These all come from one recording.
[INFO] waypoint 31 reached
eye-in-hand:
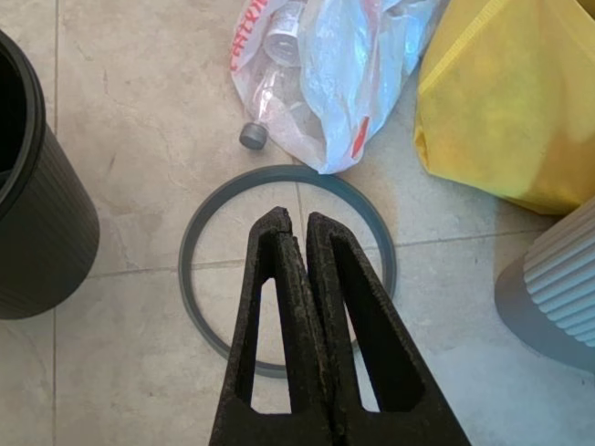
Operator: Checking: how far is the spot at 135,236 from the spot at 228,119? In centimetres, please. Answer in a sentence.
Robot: The actual distance between the spot at 135,236 and the spot at 228,119 is close to 19.3 centimeters.
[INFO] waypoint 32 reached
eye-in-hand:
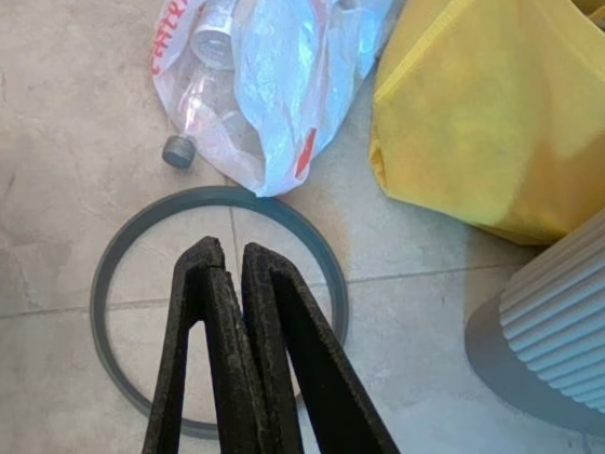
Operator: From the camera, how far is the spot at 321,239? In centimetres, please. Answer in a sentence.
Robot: Seen from the camera, the spot at 321,239 lies at a depth of 71.3 centimeters.
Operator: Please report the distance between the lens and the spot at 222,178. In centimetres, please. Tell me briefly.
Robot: The camera depth at the spot at 222,178 is 72.8 centimeters.
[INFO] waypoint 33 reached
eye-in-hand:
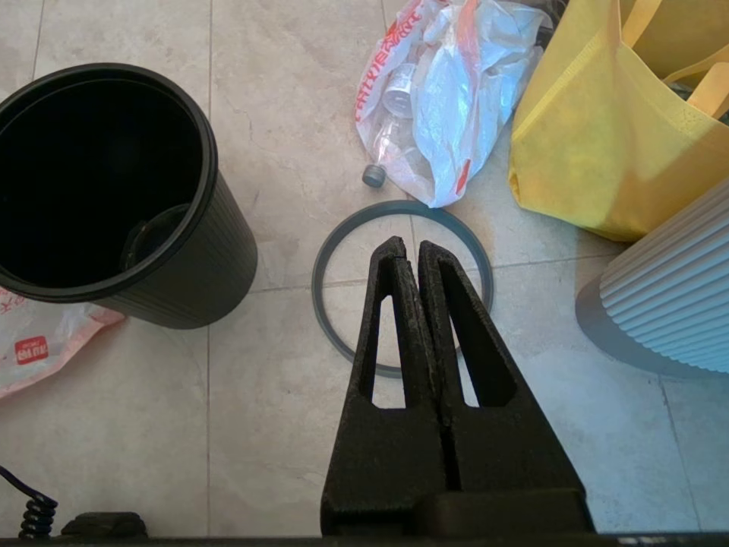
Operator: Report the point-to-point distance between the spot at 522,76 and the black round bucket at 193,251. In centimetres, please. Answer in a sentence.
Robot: distance from the spot at 522,76 to the black round bucket at 193,251 is roughly 46.9 centimeters
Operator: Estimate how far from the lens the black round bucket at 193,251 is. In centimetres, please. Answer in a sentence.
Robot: The black round bucket at 193,251 appears at a camera distance of 47.8 centimeters.
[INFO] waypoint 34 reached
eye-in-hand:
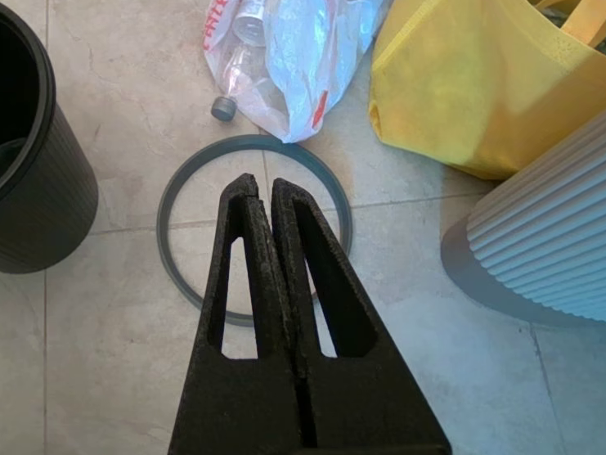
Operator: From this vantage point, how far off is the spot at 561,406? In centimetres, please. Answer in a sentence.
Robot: The camera sees the spot at 561,406 at a depth of 69.5 centimeters.
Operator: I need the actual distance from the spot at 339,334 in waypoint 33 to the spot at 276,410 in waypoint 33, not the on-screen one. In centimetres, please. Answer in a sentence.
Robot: distance from the spot at 339,334 in waypoint 33 to the spot at 276,410 in waypoint 33 is roughly 13.3 centimeters
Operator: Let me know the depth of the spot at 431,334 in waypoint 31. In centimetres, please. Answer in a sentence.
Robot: The range from the camera to the spot at 431,334 in waypoint 31 is 67.2 centimeters.
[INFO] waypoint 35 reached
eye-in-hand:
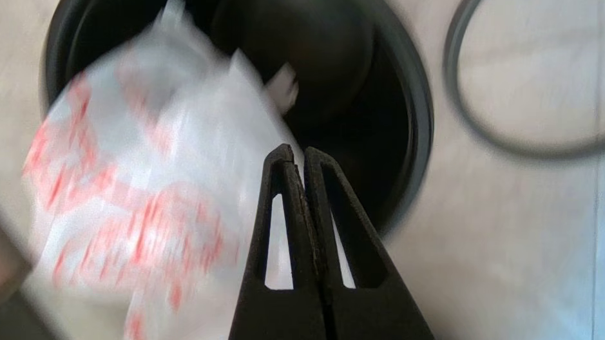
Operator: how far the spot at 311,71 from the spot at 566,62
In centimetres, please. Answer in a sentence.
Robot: The distance separating the spot at 311,71 and the spot at 566,62 is roughly 27.0 centimeters.
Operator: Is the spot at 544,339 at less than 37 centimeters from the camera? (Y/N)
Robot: N.
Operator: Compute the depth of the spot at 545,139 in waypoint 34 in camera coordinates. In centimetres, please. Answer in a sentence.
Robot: The spot at 545,139 in waypoint 34 sits 54.1 centimeters from the camera.
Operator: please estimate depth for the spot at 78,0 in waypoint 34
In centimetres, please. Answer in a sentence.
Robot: Along the camera's viewing axis, the spot at 78,0 in waypoint 34 is 73.7 centimeters out.
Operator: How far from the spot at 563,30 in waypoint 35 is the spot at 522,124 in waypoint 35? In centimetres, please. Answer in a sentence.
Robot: The vector from the spot at 522,124 in waypoint 35 to the spot at 563,30 in waypoint 35 has a length of 10.6 centimeters.
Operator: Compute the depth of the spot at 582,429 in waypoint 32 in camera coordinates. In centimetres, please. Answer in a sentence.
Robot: The camera depth at the spot at 582,429 in waypoint 32 is 69.3 centimeters.
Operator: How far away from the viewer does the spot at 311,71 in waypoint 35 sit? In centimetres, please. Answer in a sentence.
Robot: From where the picture was taken, the spot at 311,71 in waypoint 35 is about 47.9 centimeters away.
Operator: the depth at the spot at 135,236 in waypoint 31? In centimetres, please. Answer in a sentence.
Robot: The distance between the camera and the spot at 135,236 in waypoint 31 comes out to 69.4 centimeters.
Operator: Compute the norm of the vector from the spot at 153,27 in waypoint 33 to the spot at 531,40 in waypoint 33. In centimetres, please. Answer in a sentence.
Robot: The segment joining the spot at 153,27 in waypoint 33 and the spot at 531,40 in waypoint 33 has a length of 62.2 centimeters.
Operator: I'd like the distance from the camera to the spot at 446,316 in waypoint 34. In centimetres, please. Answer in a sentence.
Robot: The picture puts the spot at 446,316 in waypoint 34 at a depth of 69.3 centimeters.
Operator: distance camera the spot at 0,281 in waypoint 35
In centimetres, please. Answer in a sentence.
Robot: The distance between the lens and the spot at 0,281 in waypoint 35 is 67.3 centimeters.
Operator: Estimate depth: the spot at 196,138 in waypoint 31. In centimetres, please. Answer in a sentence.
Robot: The estimated depth of the spot at 196,138 in waypoint 31 from the camera is 74.0 centimeters.
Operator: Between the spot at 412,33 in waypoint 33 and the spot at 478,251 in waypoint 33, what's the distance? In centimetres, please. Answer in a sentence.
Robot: The spot at 478,251 in waypoint 33 lies at a distance from the spot at 412,33 in waypoint 33 of about 31.1 centimeters.
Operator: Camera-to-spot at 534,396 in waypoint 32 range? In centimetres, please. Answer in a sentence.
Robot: The z-distance from the camera to the spot at 534,396 in waypoint 32 is 64.8 centimeters.
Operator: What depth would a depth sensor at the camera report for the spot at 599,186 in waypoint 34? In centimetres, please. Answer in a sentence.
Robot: Along the camera's viewing axis, the spot at 599,186 in waypoint 34 is 42.0 centimeters out.
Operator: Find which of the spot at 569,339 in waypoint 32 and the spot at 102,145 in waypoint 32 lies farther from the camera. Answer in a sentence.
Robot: Of the spot at 569,339 in waypoint 32 and the spot at 102,145 in waypoint 32, the one sitting further away is the spot at 102,145 in waypoint 32.
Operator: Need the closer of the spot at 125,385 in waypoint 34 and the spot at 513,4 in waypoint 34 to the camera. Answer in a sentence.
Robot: Between the spot at 125,385 in waypoint 34 and the spot at 513,4 in waypoint 34, the one that comes first in depth is the spot at 513,4 in waypoint 34.
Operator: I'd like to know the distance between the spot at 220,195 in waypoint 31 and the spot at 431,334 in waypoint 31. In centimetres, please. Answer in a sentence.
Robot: A straight line from the spot at 220,195 in waypoint 31 to the spot at 431,334 in waypoint 31 would be 30.0 centimeters long.
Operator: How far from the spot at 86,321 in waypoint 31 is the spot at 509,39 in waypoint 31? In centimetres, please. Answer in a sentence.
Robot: A string stretched from the spot at 509,39 in waypoint 31 to the spot at 86,321 in waypoint 31 would measure 54.4 centimeters.
